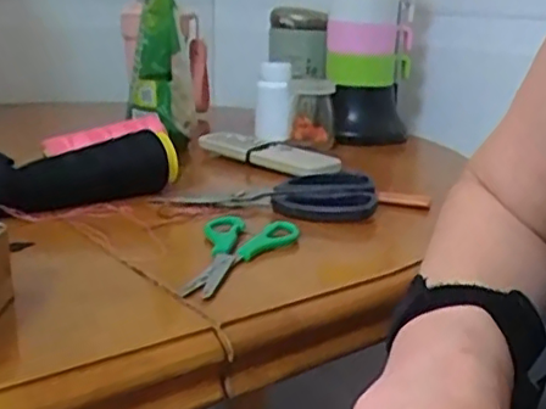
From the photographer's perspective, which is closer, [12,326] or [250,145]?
[12,326]

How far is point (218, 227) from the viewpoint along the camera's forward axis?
492 mm

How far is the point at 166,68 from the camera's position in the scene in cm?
68.6

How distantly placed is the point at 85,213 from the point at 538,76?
1.100 ft

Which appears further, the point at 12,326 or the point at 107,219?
the point at 107,219

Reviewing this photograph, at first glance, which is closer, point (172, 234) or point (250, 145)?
point (172, 234)

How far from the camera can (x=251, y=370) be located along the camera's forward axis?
14.77 inches

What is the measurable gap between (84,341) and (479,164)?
0.752ft

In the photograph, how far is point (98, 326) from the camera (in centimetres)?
35.9

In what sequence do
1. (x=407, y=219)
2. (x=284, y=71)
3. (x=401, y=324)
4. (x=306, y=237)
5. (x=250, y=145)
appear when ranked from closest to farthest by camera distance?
1. (x=401, y=324)
2. (x=306, y=237)
3. (x=407, y=219)
4. (x=250, y=145)
5. (x=284, y=71)

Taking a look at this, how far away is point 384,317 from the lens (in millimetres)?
421

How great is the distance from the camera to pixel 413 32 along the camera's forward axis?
0.838 m

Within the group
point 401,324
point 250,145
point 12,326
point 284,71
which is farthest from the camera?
point 284,71

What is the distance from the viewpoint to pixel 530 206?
0.351 meters

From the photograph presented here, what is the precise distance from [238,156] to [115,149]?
5.51 inches

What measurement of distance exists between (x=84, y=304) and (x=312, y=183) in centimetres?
23.7

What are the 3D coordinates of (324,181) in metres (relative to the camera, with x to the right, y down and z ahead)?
(0.042, -0.018, 0.563)

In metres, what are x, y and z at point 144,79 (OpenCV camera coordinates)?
(-0.123, -0.119, 0.680)

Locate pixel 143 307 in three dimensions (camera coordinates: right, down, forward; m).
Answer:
(-0.070, 0.056, 0.384)

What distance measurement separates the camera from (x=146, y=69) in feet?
2.236

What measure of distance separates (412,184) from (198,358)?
60.9cm

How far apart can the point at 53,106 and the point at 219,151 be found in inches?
18.07

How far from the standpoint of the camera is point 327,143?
78.0 centimetres
